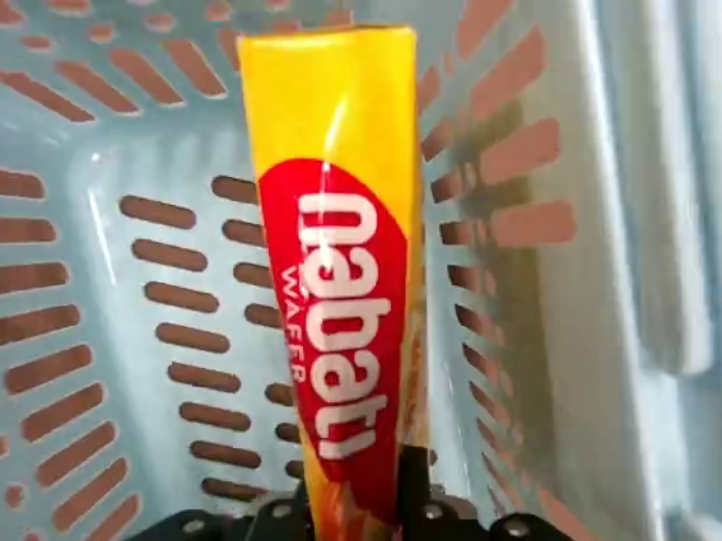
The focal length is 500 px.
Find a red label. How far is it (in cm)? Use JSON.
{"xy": [338, 247], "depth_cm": 8.9}
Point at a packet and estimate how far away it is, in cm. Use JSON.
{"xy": [329, 96], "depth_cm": 7.9}
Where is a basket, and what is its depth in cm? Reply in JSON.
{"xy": [606, 395], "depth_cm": 11.6}
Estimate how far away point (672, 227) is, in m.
0.088
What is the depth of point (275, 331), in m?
0.257
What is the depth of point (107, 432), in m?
0.231
